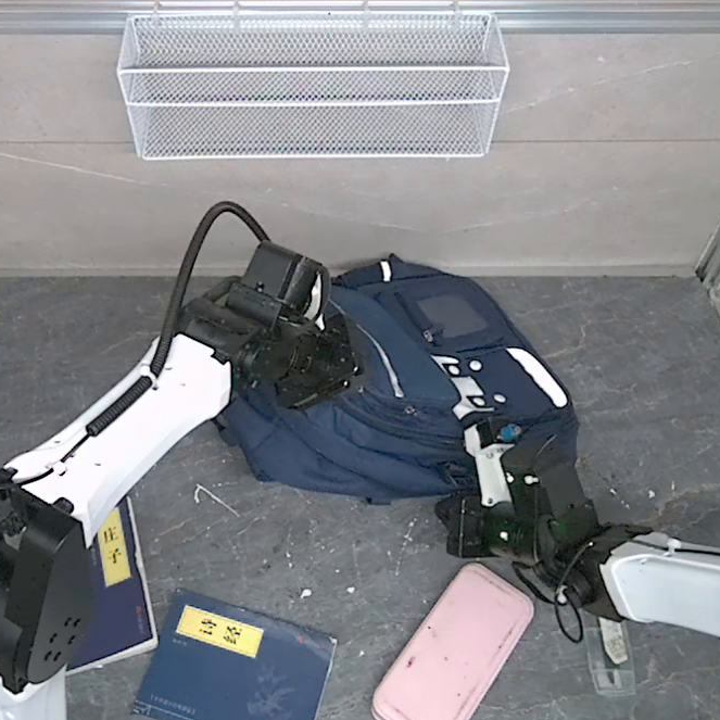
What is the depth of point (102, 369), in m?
1.12
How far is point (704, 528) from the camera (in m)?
0.96
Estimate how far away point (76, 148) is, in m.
1.09
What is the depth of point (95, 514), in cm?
52.0
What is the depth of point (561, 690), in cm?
84.1
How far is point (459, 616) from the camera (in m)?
0.86
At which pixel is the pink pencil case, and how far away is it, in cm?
(439, 680), 82.6 cm
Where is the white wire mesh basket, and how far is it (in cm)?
(237, 68), 93.8 cm
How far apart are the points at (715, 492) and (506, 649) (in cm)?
36.4
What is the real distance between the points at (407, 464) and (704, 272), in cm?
68.6
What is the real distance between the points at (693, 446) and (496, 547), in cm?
39.5
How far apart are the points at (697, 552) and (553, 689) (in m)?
0.33
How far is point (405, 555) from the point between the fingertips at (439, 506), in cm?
7.1
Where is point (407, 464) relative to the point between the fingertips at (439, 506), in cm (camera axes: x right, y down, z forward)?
-4.4, -5.7, -4.7
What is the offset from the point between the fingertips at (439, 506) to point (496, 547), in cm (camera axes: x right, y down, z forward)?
3.8, 1.8, -12.0
